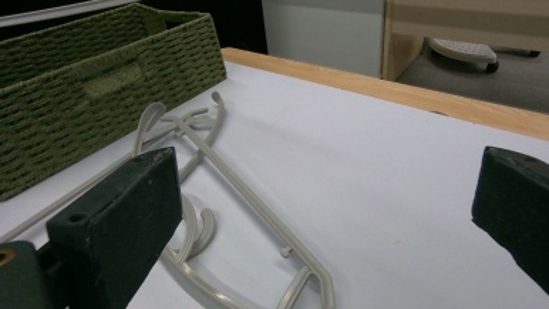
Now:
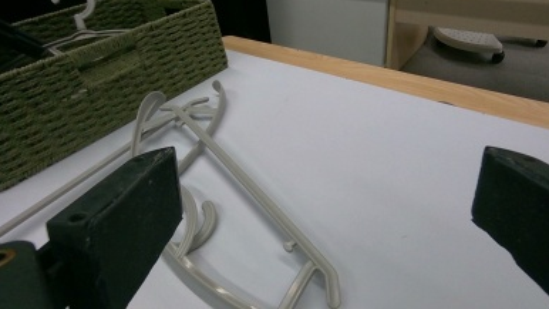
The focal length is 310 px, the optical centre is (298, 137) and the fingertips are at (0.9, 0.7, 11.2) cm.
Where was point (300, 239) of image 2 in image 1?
[296, 246]
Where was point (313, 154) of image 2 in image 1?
[309, 163]
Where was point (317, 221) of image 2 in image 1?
[313, 227]
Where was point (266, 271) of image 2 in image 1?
[263, 276]
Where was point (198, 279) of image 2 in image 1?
[197, 284]
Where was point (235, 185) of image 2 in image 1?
[233, 194]
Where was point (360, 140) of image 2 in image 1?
[355, 149]
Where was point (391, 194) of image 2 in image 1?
[385, 201]
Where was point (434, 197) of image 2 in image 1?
[427, 204]
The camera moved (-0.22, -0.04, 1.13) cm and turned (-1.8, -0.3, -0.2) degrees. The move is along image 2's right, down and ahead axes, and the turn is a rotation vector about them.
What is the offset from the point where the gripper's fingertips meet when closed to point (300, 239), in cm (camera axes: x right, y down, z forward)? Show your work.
Match in image 1: (296, 246)
Lens distortion: small
With the camera's turn undone = (296, 246) rotated by (1.8, 0.3, 0.2) degrees = (297, 235)
Shift in y = 235 − 239 = -4 px, too small to triangulate
Depth ≈ 27.2 cm
Right of the camera = (x − centre x) × depth / focal length = (300 − 298) × 27.2 / 310 = 0.2 cm
Down from the camera = (y − centre y) × depth / focal length = (239 − 137) × 27.2 / 310 = 8.9 cm
Offset = (right, down, depth) − fingertips = (0.2, 8.9, 27.2) − (0.9, 0.7, 11.2) = (-0.7, 8.2, 16.0) cm
Would the fingertips close on that exact spot? no
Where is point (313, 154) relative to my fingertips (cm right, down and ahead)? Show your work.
Match in image 1: (309, 163)
Lens distortion: small
With the camera's turn undone = (309, 163) rotated by (1.8, 0.3, 0.2) degrees = (311, 153)
Shift in x = 311 − 313 = -2 px, too small to triangulate
Depth ≈ 36.3 cm
Right of the camera = (x − centre x) × depth / focal length = (313 − 298) × 36.3 / 310 = 1.8 cm
Down from the camera = (y − centre y) × depth / focal length = (154 − 137) × 36.3 / 310 = 2.0 cm
Offset = (right, down, depth) − fingertips = (1.8, 2.0, 36.3) − (0.9, 0.7, 11.2) = (0.9, 1.3, 25.1) cm
Would the fingertips close on that exact spot? no
